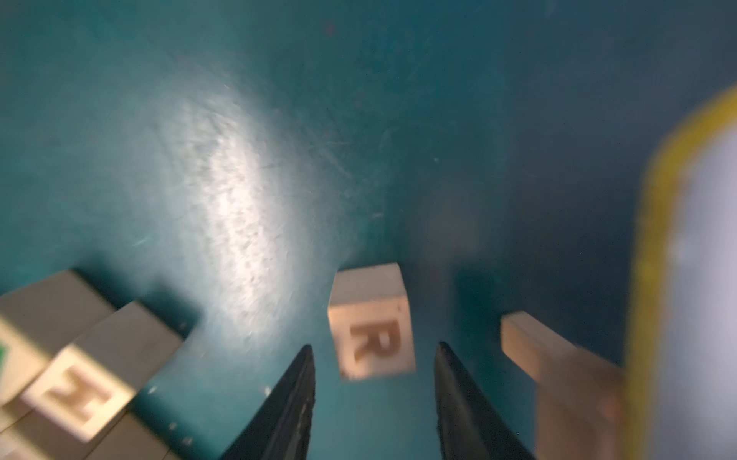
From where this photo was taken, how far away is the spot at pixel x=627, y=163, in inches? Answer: 4.5 in
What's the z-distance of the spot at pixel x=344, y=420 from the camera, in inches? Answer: 5.5 in
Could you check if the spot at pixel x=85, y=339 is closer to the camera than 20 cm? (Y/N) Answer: Y
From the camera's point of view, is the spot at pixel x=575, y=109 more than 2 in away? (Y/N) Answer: Y
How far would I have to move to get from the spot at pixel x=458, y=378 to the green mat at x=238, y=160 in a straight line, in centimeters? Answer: 11.2 cm
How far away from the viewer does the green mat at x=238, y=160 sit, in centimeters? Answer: 11.0 cm
